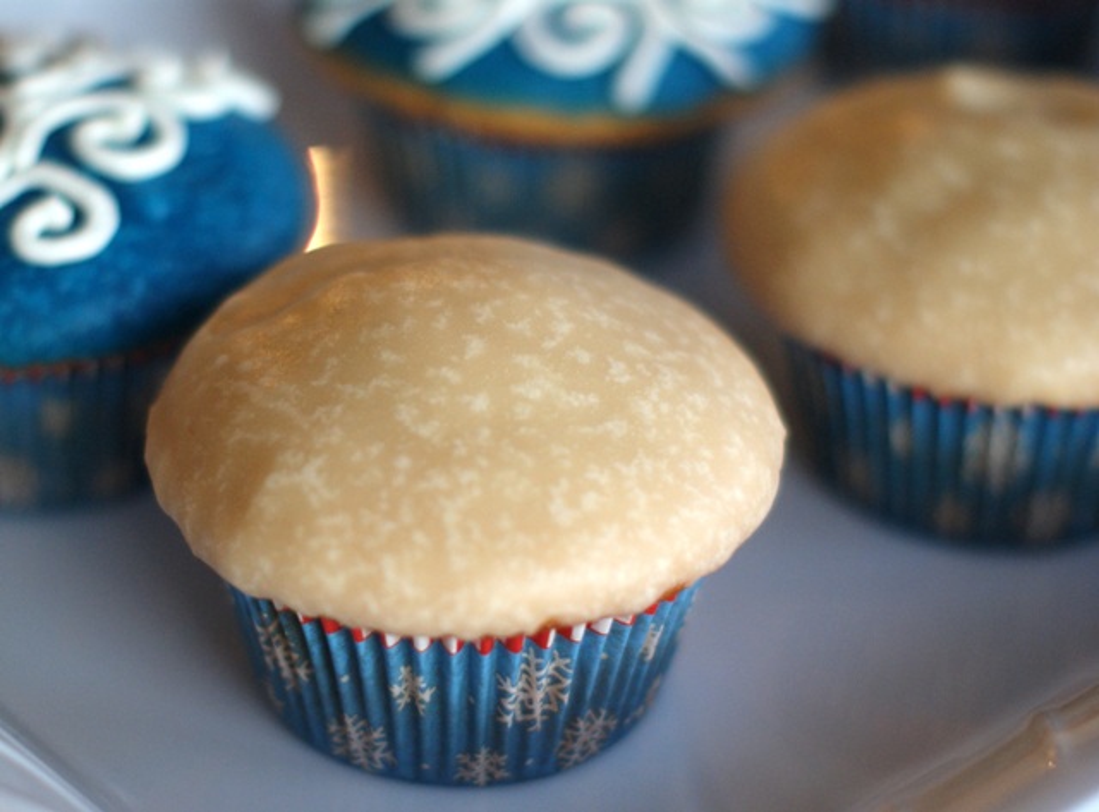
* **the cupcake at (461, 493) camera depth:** 28 cm.
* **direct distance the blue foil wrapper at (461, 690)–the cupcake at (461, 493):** 3 cm.
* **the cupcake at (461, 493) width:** 8 cm.
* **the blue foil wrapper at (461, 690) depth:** 29 cm.
